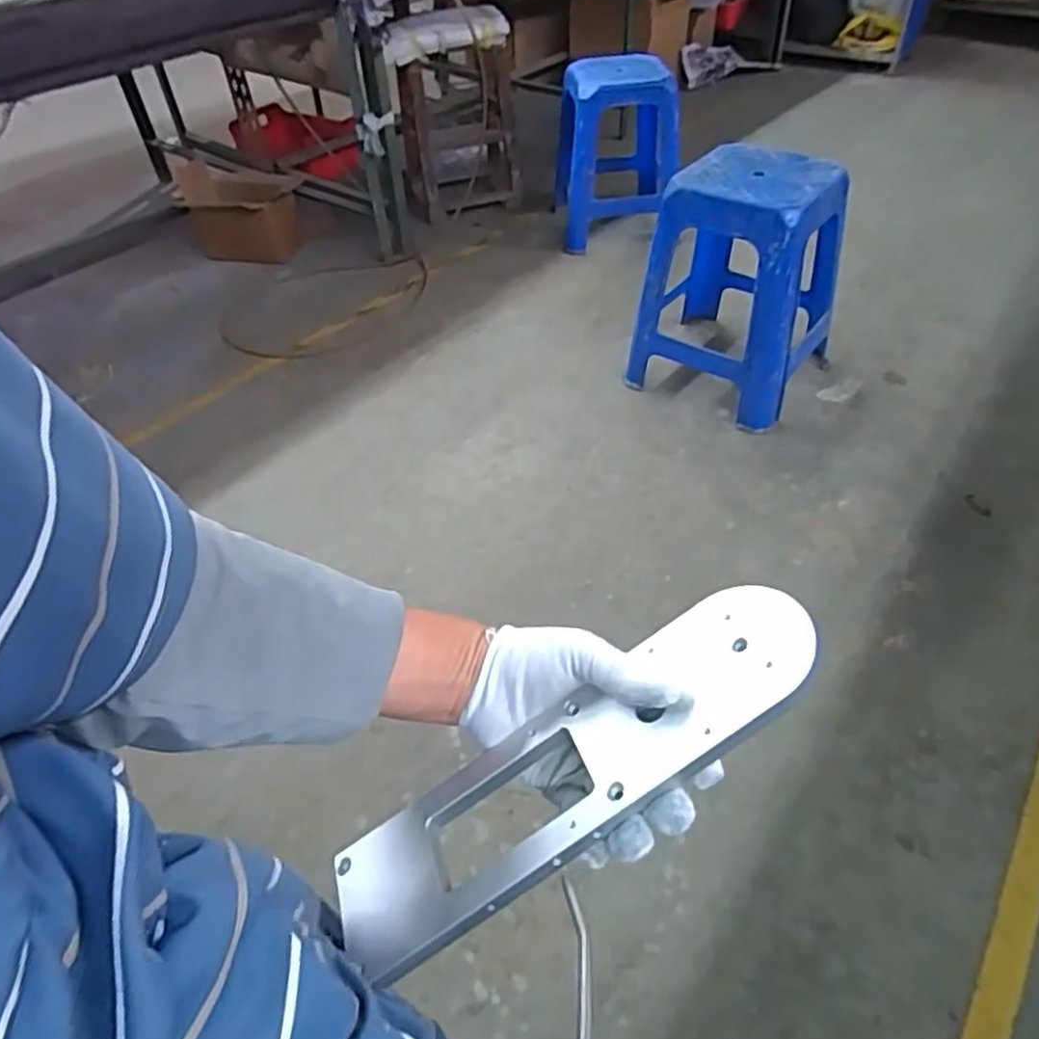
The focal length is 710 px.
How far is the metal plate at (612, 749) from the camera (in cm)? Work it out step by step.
Endpoints: (345, 941), (810, 617)
Actual size ≈ 31.2 cm
Size in pixels = sqrt((810 - 345)^2 + (941 - 617)^2) = 567 px
Depth = focal length * actual size / size in pixels = 710 * 31.2 / 567 = 39.1 cm
